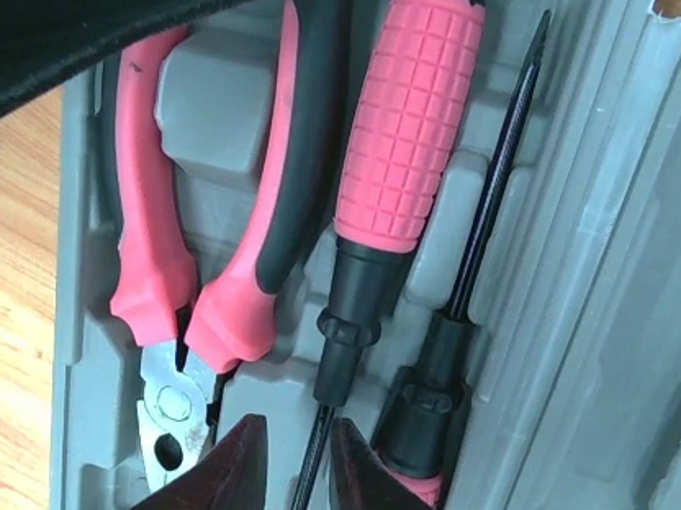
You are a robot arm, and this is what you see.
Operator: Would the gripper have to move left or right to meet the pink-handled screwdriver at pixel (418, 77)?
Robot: right
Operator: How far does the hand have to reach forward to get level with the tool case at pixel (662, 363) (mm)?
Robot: 16 millimeters
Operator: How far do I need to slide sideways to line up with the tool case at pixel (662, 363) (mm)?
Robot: 89 millimeters right
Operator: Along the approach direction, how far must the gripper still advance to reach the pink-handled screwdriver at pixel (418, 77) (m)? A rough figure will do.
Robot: 0.04 meters
